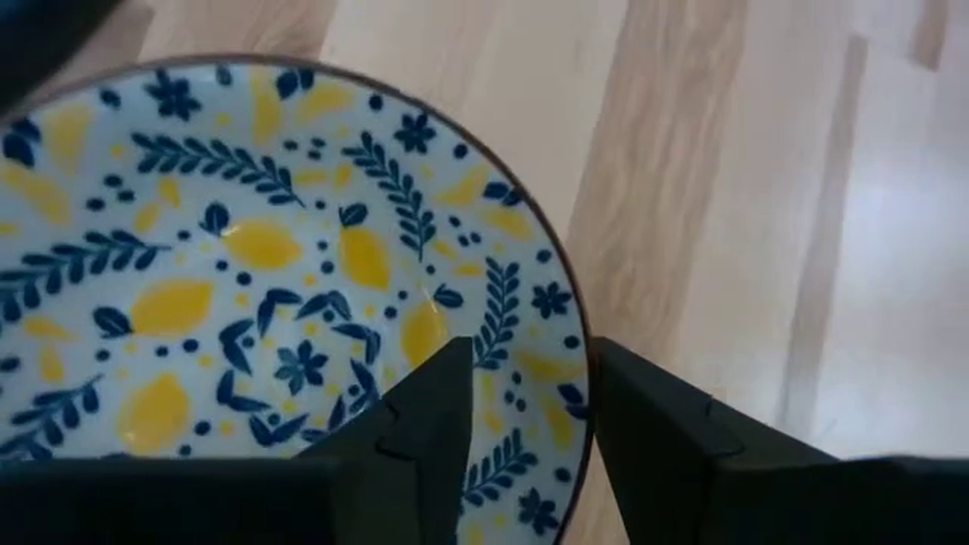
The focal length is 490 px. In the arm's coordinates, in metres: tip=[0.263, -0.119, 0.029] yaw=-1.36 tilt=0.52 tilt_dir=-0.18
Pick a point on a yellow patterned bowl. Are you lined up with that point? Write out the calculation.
Yellow patterned bowl: pixel (267, 229)
Going straight down, the gripper lands at: (533, 362)
Error right in the picture ≈ -0.061 m
Error up in the picture ≈ 0.030 m
Picture right, in the arm's axes = (cos(yaw), sin(yaw)) = (cos(-1.36), sin(-1.36)) = (0.209, -0.978)
Picture up, in the arm's axes = (-sin(yaw), cos(yaw)) = (0.978, 0.209)
Move = error right × picture right + error up × picture up = -0.061 × (0.209, -0.978) + 0.030 × (0.978, 0.209) = (0.017, 0.066) m
Goal = tip + move = (0.263, -0.119) + (0.017, 0.066) = (0.280, -0.053) m
Length of the move = √(0.017² + 0.066²) = 0.068 m
Lined up (within 0.02 m)? 0.068 ≥ 0.02, so no
